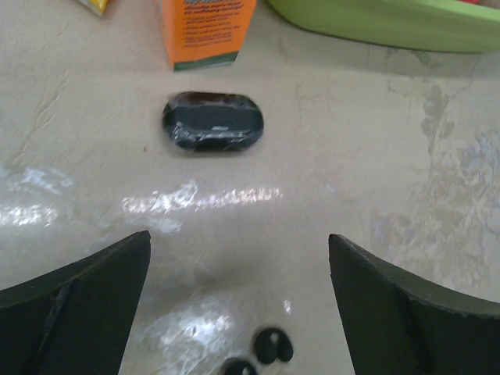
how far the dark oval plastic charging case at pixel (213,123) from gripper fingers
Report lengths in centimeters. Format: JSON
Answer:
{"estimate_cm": 7.8}
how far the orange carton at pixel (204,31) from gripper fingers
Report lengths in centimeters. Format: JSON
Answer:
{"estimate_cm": 11.8}
